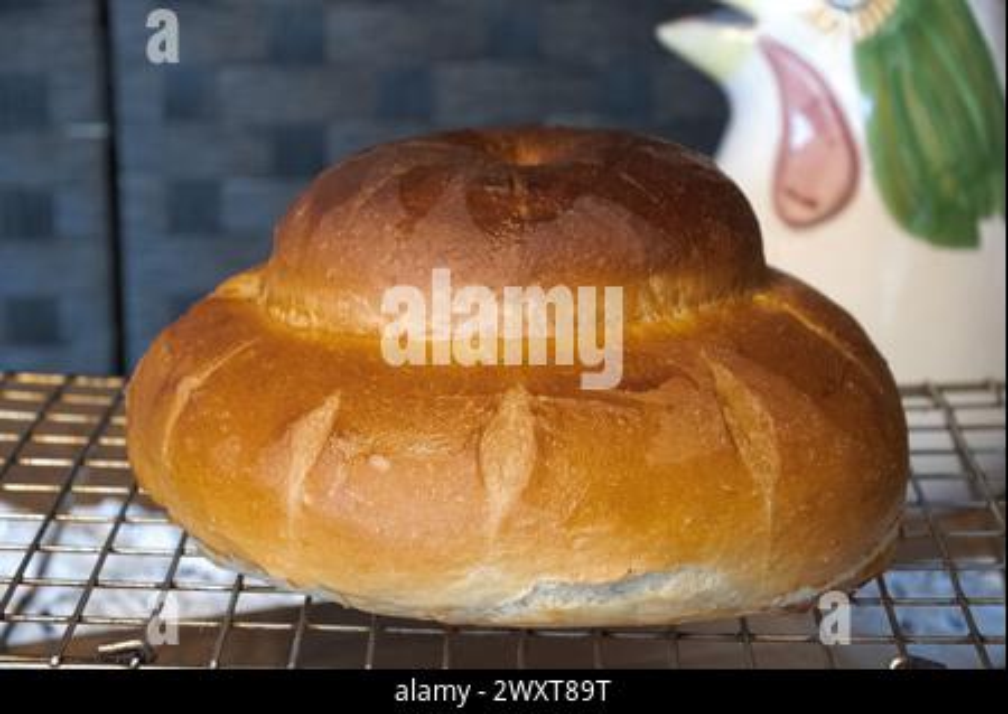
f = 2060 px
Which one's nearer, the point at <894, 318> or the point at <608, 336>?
The nearer to the camera, of the point at <894, 318> and the point at <608, 336>, is the point at <608, 336>.
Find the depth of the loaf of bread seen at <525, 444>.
The depth of the loaf of bread seen at <525, 444> is 567 millimeters.
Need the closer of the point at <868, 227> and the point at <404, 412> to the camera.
In the depth comparison of the point at <868, 227> and the point at <404, 412>, the closer one is the point at <404, 412>.
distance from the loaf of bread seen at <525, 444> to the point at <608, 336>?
The distance separating the loaf of bread seen at <525, 444> and the point at <608, 336> is roughly 49 millimeters.
